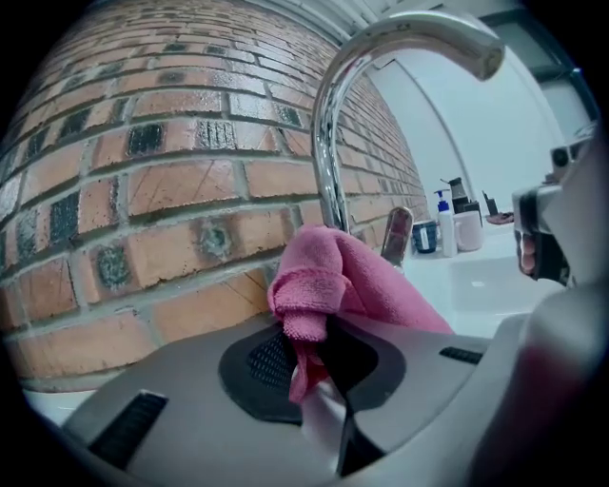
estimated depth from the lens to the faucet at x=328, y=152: 10.9 cm
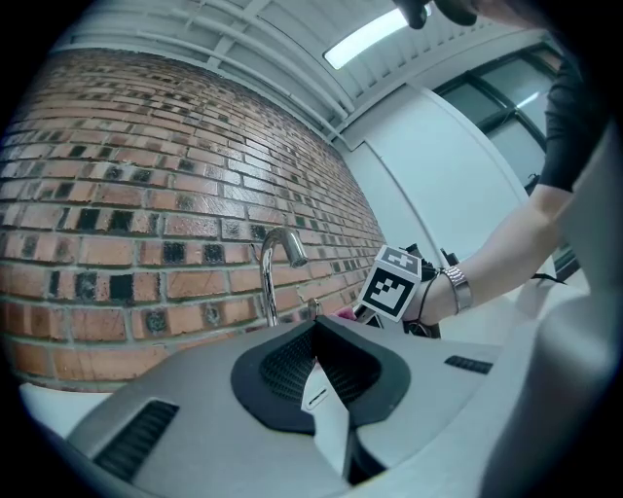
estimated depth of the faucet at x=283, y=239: 18.1 cm
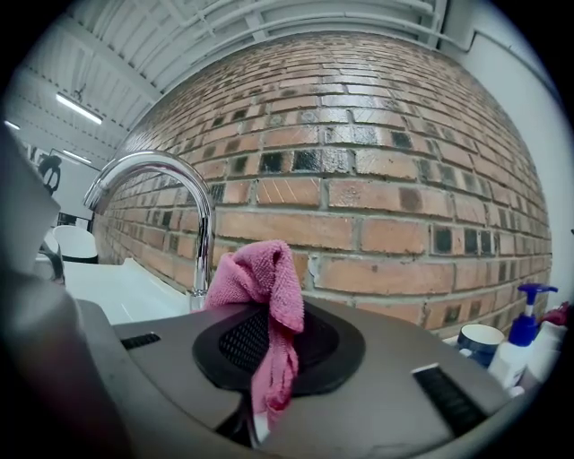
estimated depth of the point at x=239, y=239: 23.2 cm
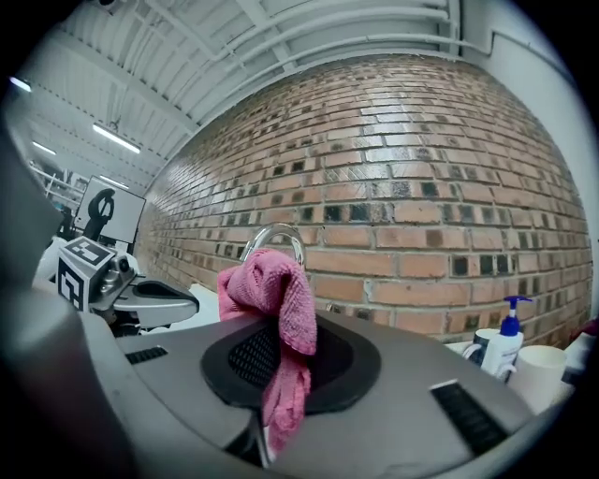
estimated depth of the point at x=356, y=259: 30.8 cm
